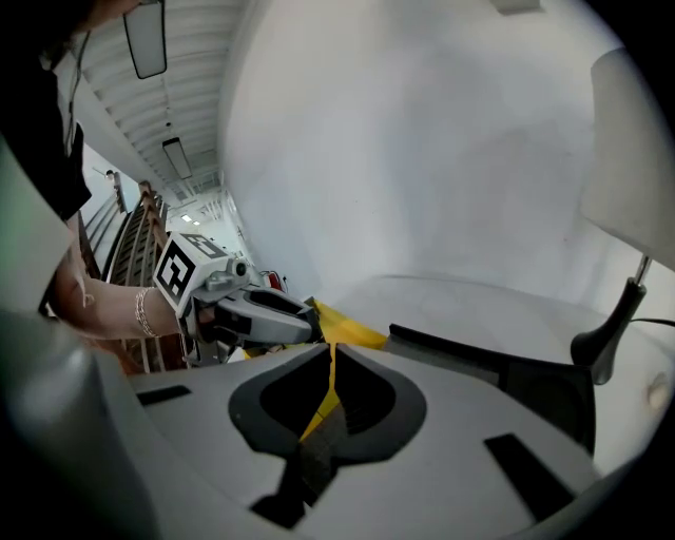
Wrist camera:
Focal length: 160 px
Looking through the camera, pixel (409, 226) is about 14.9 inches away.
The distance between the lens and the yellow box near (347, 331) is 12.1 inches.
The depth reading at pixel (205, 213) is 139.3 inches.
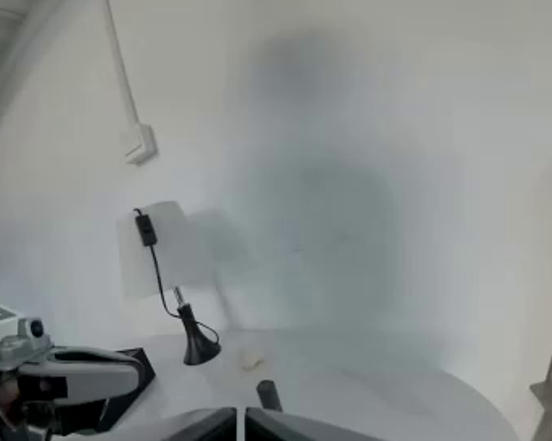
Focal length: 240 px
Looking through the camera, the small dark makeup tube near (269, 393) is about 9.6 inches away.
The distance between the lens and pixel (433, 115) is 19.0 inches.
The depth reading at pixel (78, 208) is 29.3 inches.
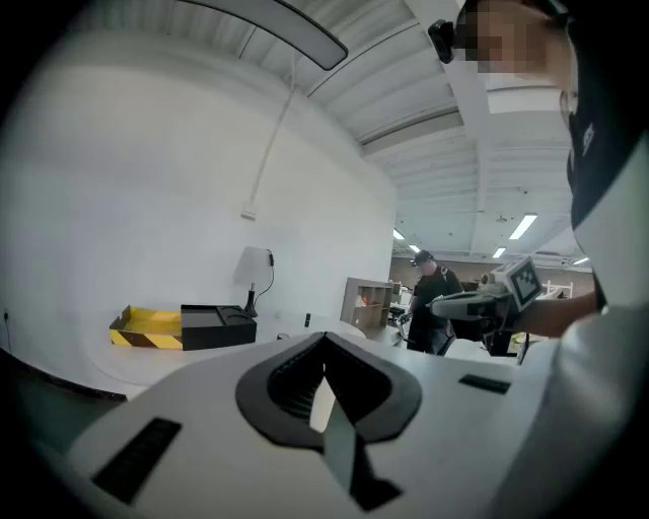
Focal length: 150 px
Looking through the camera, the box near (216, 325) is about 15.9 inches away.
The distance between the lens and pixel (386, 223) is 79.9 inches.
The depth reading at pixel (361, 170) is 62.8 inches.
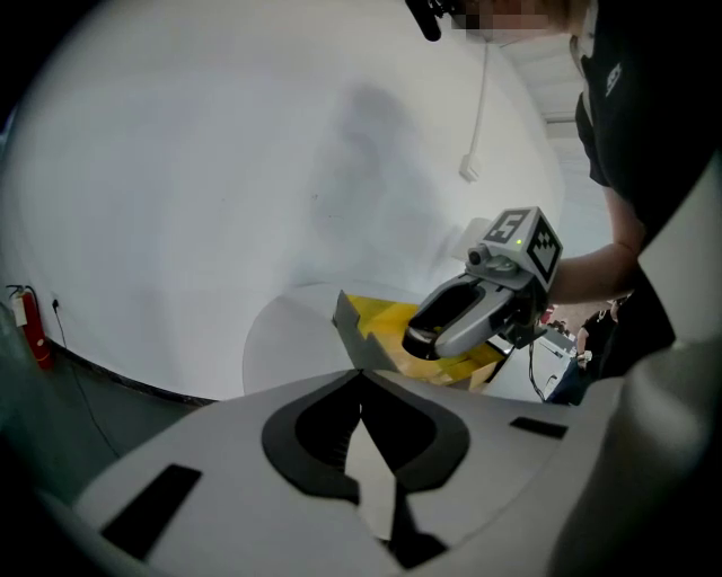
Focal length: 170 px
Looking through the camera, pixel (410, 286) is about 26.4 inches away.
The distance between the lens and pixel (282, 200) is 15.8 inches.
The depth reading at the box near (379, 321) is 13.0 inches.
